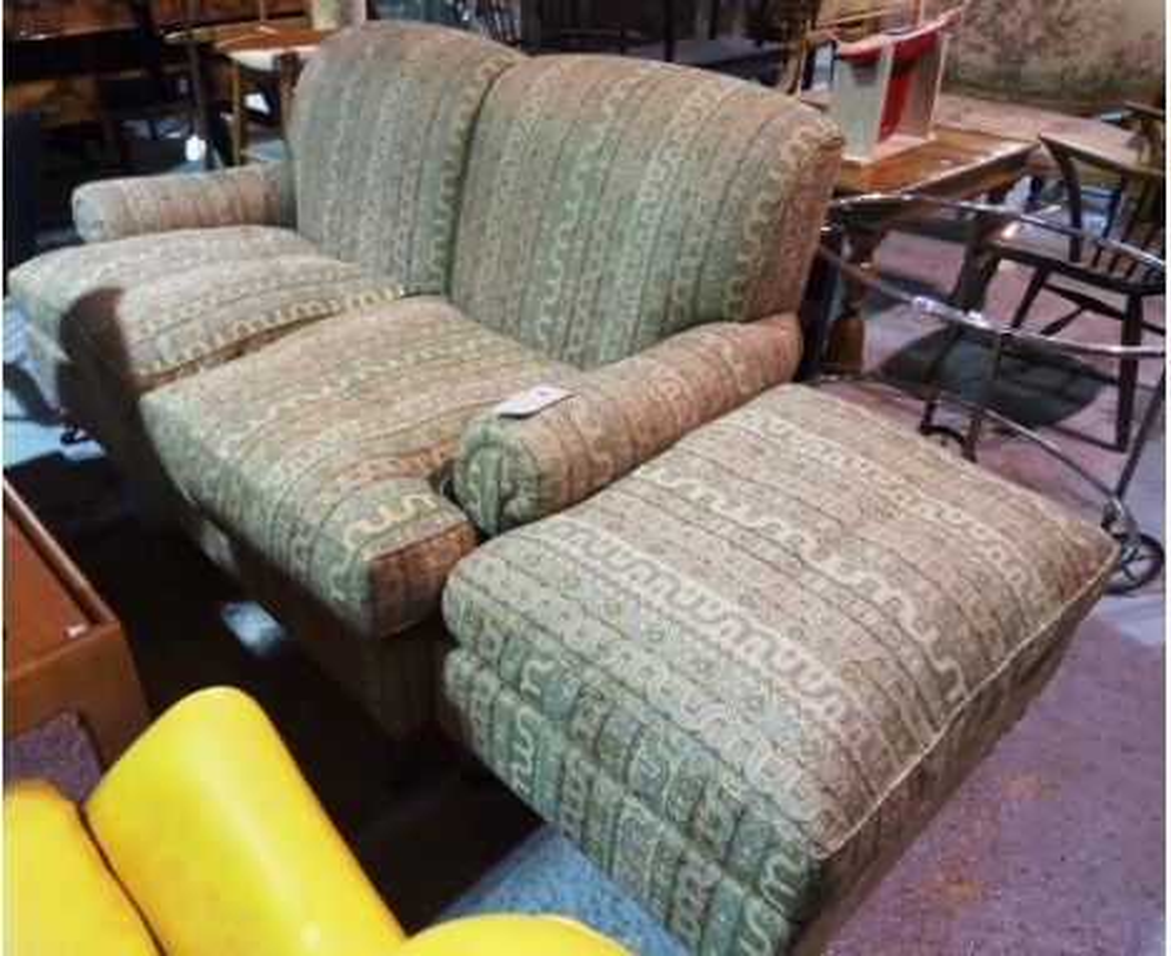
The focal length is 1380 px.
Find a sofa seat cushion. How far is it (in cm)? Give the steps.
Position in the image: (344, 449)
Edge pixels: (203, 509), (554, 364)
Size in pixels = sqrt((554 - 203)**2 + (509 - 364)**2) = 380 px
Actual size ~ 51.2 cm
Distance = focal length * actual size / size in pixels = 1380 * 51.2 / 380 = 185.9 cm
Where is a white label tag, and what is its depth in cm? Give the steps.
Position in the image: (531, 401)
Edge pixels: (494, 411), (569, 391)
Size in pixels = sqrt((569 - 494)**2 + (411 - 391)**2) = 78 px
Actual size ~ 9.8 cm
Distance = focal length * actual size / size in pixels = 1380 * 9.8 / 78 = 173.4 cm
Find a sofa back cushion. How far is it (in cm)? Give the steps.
Position in the image: (634, 206)
Edge pixels: (459, 236), (834, 171)
Size in pixels = sqrt((834 - 459)**2 + (236 - 171)**2) = 381 px
Actual size ~ 55.3 cm
Distance = focal length * actual size / size in pixels = 1380 * 55.3 / 381 = 200.3 cm
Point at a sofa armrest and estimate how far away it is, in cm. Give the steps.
Position in the image: (616, 419)
Edge pixels: (459, 499), (799, 329)
Size in pixels = sqrt((799 - 459)**2 + (499 - 329)**2) = 380 px
Actual size ~ 49.1 cm
Distance = focal length * actual size / size in pixels = 1380 * 49.1 / 380 = 178.3 cm
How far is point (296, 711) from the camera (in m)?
2.002
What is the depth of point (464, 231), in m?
2.280
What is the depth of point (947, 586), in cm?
160.9
